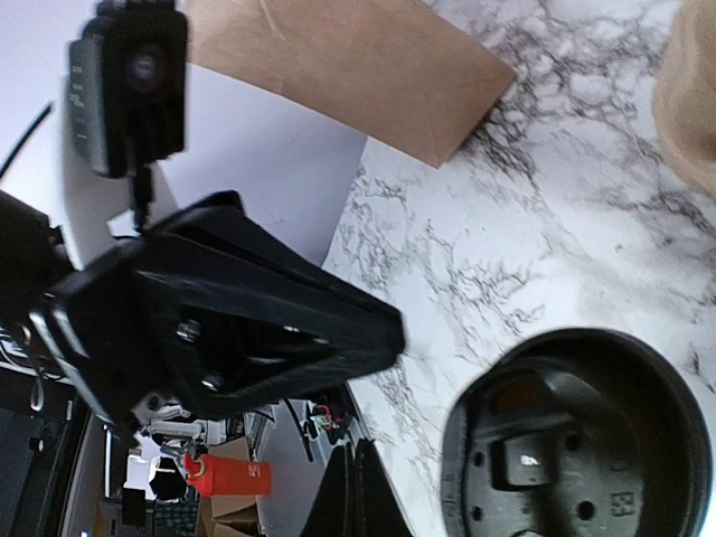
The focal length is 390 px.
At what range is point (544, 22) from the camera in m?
0.251

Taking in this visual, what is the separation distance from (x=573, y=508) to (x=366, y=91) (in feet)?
0.980

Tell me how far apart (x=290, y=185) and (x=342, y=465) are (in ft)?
1.883

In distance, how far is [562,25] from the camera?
233 millimetres

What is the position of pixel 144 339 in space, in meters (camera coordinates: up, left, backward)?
(-0.025, 0.067, -0.114)

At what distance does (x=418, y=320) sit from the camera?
35.6cm

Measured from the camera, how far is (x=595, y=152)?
0.665ft

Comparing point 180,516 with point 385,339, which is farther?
point 180,516

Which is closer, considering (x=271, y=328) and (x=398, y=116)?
(x=271, y=328)

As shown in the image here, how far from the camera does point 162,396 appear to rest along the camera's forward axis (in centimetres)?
12.7

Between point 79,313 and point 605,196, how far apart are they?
0.845 ft

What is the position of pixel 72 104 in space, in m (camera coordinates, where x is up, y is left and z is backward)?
(0.048, 0.082, -0.087)

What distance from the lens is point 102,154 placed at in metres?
0.092

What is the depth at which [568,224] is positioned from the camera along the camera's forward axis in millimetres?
217

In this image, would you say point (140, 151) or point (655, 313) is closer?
point (140, 151)

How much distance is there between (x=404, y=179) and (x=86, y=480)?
204.05 inches

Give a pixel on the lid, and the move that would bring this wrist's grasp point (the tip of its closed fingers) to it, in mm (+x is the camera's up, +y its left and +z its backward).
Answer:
[582, 442], offset (11, -52, 23)

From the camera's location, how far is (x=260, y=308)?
10.2cm
